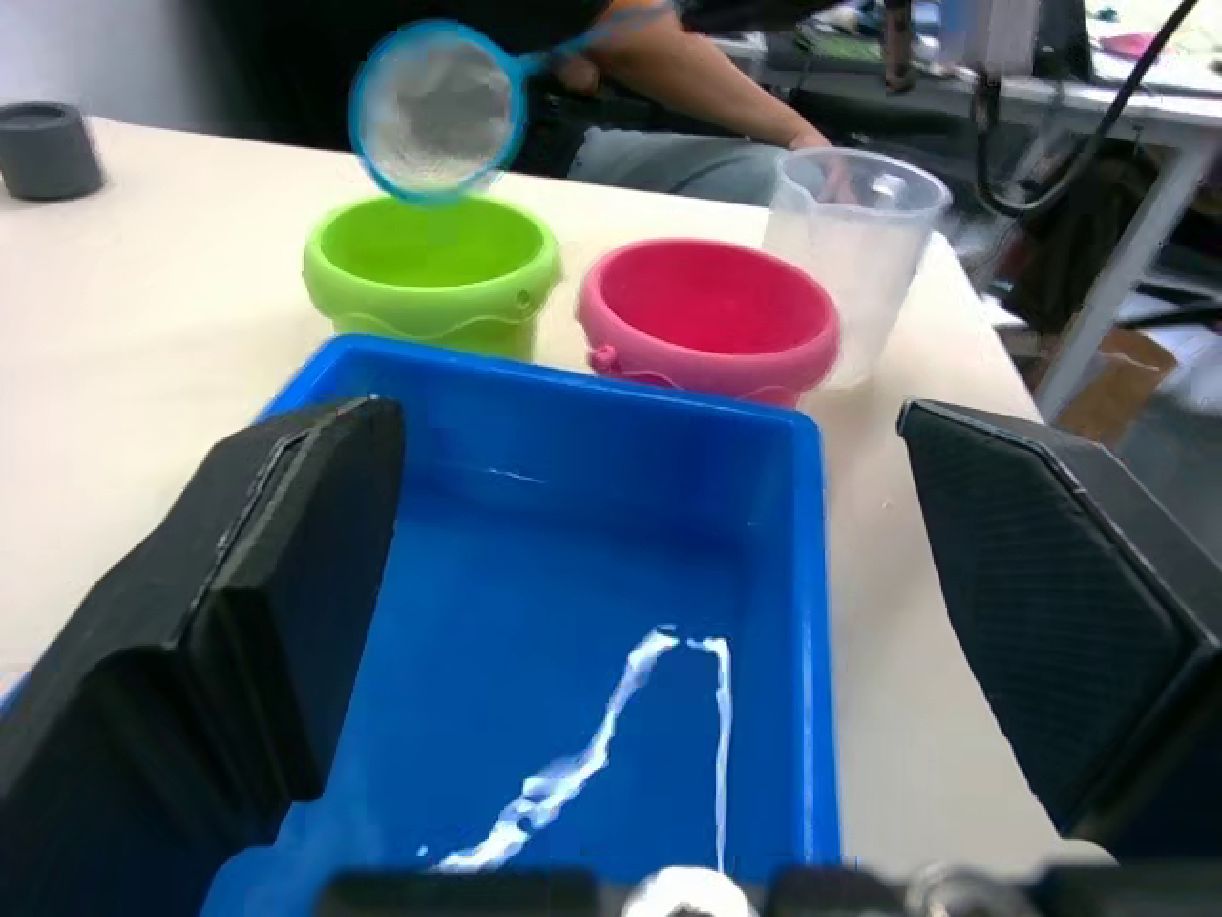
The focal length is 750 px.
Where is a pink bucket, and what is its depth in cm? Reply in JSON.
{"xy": [676, 314], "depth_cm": 38.9}
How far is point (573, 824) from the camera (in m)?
0.22
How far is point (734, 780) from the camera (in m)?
0.23
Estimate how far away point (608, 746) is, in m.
0.24
